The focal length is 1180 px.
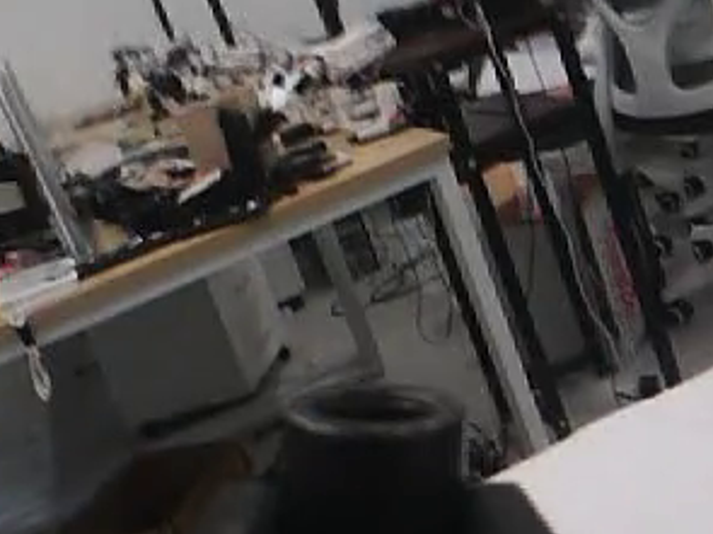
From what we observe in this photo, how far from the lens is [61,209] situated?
211.1 centimetres

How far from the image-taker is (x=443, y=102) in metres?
2.019

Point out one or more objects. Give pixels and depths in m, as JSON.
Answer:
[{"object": "black sleeve", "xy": [371, 474], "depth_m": 0.108}]

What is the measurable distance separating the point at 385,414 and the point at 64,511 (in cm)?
295.4

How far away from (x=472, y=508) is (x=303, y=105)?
6.382 ft

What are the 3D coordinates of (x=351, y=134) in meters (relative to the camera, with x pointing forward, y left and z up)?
(2.035, 0.008, 0.230)

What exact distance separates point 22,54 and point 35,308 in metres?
3.384

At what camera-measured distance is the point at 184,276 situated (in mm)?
1775

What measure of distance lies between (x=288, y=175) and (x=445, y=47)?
370 millimetres

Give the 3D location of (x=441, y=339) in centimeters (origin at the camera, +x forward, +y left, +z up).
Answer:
(308.1, -22.1, -18.9)

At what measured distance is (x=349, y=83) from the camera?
2028mm

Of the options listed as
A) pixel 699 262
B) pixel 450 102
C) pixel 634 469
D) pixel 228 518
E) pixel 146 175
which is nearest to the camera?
pixel 228 518

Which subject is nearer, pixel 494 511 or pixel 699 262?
pixel 494 511

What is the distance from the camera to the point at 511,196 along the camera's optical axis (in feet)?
8.408

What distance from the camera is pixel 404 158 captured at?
180.4 centimetres

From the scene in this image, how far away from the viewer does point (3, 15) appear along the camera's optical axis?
4811mm

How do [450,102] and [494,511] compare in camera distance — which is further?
[450,102]

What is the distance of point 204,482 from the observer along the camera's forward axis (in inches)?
85.24
